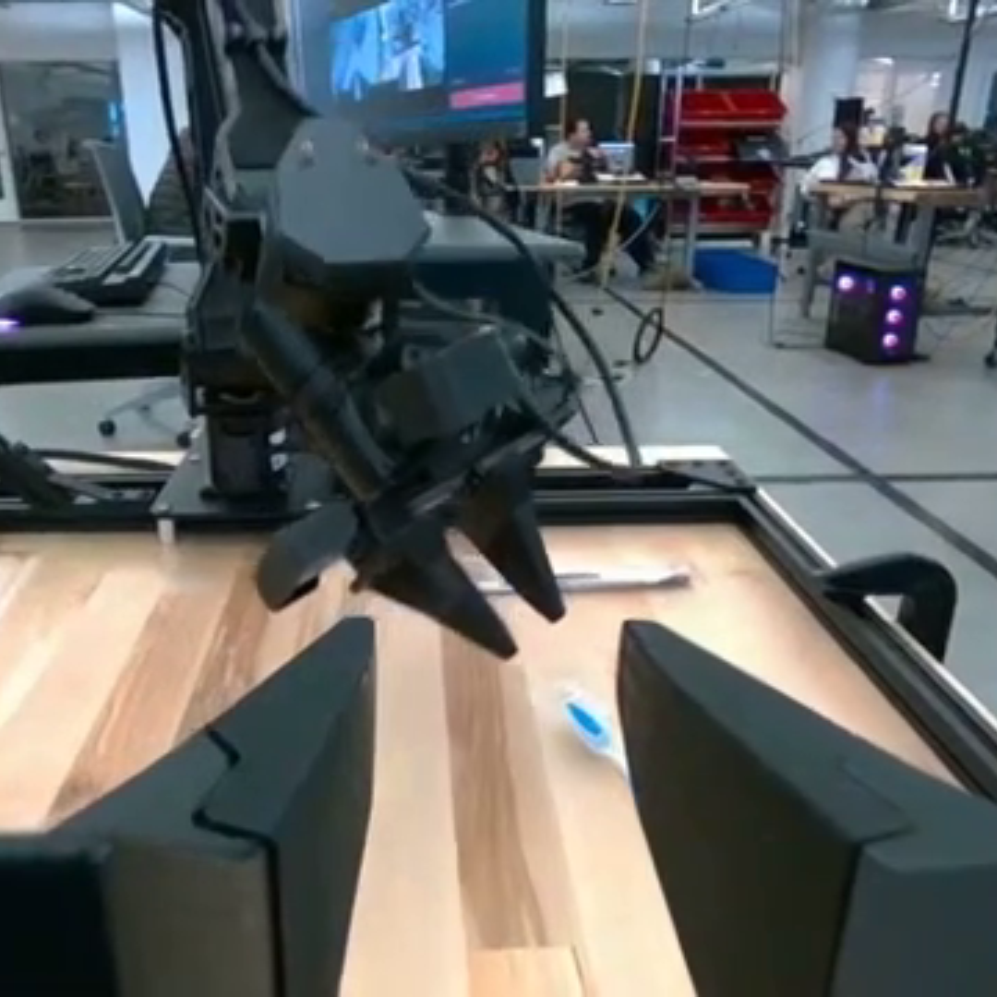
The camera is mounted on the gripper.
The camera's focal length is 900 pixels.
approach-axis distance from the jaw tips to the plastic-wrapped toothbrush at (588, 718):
0.26 m
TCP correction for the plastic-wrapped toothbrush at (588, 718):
right: 0.07 m; down: 0.19 m
